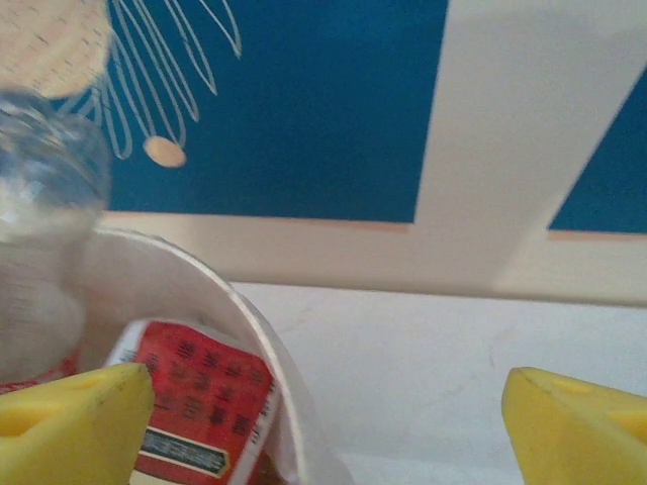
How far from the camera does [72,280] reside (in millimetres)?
210

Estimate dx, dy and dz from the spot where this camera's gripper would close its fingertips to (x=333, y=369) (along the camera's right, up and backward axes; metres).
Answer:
(0.012, -0.108, -0.350)

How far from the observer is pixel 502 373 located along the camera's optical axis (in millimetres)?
425

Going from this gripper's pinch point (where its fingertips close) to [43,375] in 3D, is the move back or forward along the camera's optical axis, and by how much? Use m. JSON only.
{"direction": "forward", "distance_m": 0.103}

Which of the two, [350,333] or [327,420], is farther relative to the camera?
[350,333]

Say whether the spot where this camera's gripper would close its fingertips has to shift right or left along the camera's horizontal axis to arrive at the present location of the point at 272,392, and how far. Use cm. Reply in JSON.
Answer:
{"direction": "left", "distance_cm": 2.0}

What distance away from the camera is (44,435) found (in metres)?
0.061

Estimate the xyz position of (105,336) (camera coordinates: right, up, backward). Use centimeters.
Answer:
(-14.6, -6.4, -26.6)

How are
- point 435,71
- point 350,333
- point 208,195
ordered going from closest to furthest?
point 435,71 < point 208,195 < point 350,333

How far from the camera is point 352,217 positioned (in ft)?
1.303

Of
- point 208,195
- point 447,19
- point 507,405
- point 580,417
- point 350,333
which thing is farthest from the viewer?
point 350,333

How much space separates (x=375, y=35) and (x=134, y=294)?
8.64 inches

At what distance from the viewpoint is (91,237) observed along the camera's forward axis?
201 millimetres

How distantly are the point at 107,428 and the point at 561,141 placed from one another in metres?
0.330

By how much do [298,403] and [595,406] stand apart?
9.7cm

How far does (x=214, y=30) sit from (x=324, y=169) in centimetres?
13.7

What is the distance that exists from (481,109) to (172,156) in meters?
0.261

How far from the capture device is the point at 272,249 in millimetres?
462

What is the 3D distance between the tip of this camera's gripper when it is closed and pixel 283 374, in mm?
55

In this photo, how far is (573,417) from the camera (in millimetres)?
69

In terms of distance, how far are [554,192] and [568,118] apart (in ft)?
0.252

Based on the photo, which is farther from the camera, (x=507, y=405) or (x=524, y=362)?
(x=524, y=362)

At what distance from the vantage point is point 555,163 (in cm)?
31.1

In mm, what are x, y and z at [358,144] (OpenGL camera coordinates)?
(30, 79, -321)

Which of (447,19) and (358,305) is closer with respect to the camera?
(447,19)

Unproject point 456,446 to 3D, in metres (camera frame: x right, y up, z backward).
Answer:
(0.133, -0.201, -0.388)

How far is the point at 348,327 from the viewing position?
1.547 ft
